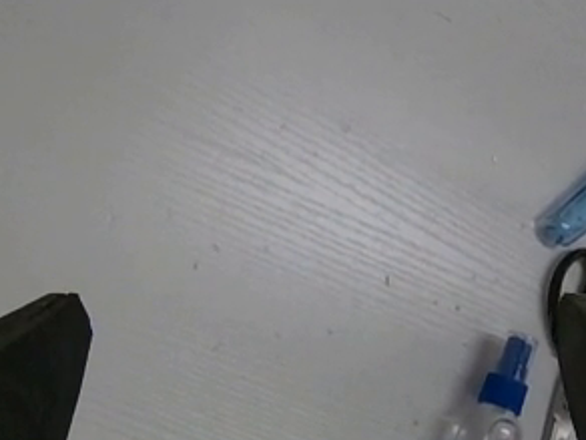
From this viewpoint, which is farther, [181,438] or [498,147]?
[498,147]

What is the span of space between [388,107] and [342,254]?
0.080 meters

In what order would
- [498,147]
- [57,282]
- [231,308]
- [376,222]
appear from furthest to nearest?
[498,147] > [376,222] > [231,308] > [57,282]

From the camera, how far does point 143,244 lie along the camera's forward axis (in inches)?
13.94

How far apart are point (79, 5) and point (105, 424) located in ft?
0.602

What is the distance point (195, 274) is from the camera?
0.360 metres

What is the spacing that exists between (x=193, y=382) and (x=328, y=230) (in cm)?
9.6

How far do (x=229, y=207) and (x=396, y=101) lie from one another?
10.6 centimetres

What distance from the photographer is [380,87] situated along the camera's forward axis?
40.3 cm

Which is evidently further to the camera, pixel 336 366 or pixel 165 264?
pixel 336 366

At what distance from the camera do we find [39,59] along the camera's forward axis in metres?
0.346

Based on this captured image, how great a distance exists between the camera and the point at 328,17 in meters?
0.397

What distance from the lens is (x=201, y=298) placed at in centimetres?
36.1

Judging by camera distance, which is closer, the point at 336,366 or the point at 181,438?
the point at 181,438

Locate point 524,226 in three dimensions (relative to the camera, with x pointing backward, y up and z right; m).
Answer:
(-0.426, -0.003, 0.128)

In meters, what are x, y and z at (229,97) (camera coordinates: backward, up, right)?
(-0.375, 0.058, -0.029)

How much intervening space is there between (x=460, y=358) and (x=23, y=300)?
214mm

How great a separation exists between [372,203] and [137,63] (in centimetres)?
13.1

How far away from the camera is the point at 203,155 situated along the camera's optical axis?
36.8 cm

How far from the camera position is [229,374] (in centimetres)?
36.1

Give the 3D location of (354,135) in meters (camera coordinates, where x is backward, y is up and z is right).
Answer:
(-0.395, 0.042, 0.031)

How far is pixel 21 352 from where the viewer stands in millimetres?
124

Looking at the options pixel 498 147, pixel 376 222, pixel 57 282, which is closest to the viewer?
pixel 57 282
